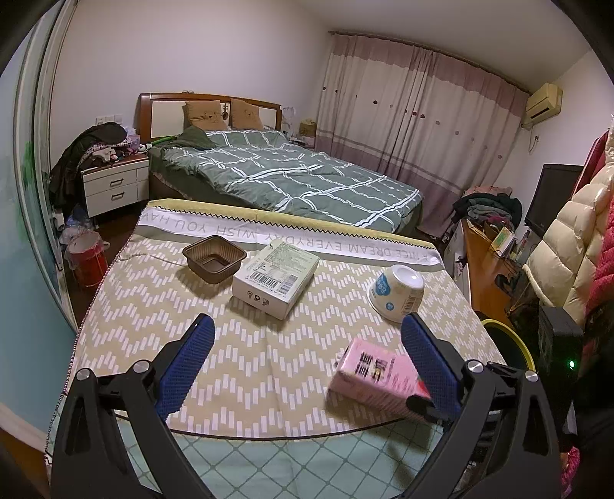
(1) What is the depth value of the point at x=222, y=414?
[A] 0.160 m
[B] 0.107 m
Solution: [A]
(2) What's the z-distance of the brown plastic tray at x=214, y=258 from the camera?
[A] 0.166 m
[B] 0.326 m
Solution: [B]
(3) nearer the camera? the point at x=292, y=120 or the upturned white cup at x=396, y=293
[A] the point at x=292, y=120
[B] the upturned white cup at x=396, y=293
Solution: [B]
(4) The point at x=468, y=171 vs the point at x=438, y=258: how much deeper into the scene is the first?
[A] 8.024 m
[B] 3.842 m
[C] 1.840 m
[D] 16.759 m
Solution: [C]
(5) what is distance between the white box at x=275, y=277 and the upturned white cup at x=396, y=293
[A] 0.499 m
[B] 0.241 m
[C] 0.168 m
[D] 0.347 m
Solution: [C]
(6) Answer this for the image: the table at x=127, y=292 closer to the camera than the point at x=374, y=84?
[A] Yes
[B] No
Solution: [A]
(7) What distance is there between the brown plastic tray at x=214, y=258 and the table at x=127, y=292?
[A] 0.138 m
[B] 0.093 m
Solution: [A]
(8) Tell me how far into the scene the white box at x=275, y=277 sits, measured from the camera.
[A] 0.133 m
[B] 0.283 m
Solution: [B]
